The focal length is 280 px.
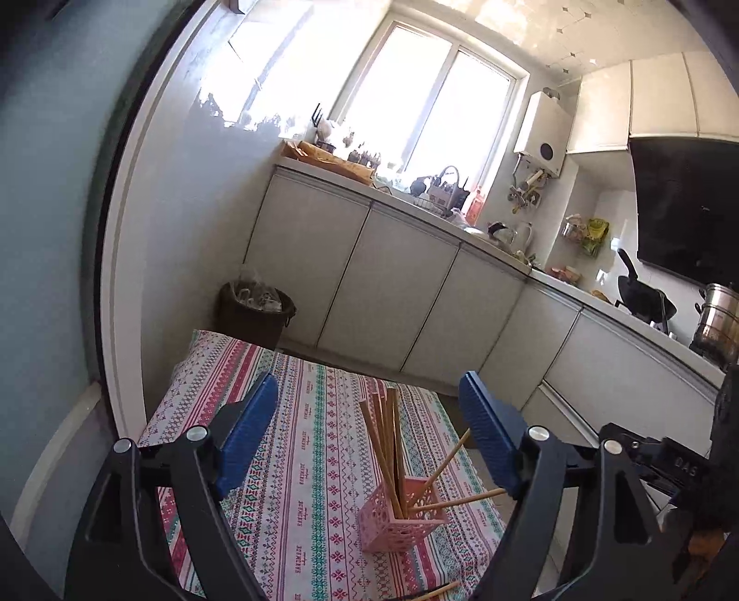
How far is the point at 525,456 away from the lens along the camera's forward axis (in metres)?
0.07

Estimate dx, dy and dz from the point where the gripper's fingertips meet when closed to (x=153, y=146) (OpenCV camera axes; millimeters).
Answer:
(-179, -164, 27)

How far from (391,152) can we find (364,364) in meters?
1.27

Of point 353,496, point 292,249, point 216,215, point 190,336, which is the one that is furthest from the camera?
point 292,249

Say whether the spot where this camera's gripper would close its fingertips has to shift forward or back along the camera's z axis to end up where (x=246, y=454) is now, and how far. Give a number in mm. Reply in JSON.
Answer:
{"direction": "back", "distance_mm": 52}

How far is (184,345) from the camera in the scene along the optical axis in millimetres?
656

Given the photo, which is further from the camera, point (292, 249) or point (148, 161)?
point (292, 249)

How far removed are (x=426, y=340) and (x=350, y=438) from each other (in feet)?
2.76

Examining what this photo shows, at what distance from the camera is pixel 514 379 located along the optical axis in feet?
3.59

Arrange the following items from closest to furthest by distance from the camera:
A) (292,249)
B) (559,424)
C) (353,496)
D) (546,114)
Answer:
(353,496) → (559,424) → (292,249) → (546,114)

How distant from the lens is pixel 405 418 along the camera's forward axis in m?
0.59

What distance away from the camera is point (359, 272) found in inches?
44.25

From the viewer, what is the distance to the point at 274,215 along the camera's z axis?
101.5 centimetres

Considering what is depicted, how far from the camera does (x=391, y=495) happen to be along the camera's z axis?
0.28 meters

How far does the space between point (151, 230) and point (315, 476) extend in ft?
1.54

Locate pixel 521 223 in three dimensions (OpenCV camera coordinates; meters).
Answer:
(0.991, -0.519, 1.615)

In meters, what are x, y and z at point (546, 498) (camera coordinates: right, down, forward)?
(0.041, 0.046, 0.045)

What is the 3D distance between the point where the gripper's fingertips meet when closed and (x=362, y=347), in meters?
1.12

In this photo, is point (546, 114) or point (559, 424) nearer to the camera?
point (559, 424)

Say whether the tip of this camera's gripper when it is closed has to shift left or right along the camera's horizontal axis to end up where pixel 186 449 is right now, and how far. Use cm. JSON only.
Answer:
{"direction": "left", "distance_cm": 5.3}

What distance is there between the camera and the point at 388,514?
9.98 inches

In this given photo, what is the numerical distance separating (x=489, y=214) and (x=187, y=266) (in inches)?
65.62

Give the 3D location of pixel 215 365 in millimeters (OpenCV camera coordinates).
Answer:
(-295, 120, 484)

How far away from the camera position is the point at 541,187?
5.080 ft

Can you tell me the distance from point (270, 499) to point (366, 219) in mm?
965

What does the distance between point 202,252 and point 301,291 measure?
0.53 metres

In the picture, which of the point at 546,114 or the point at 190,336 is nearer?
the point at 190,336
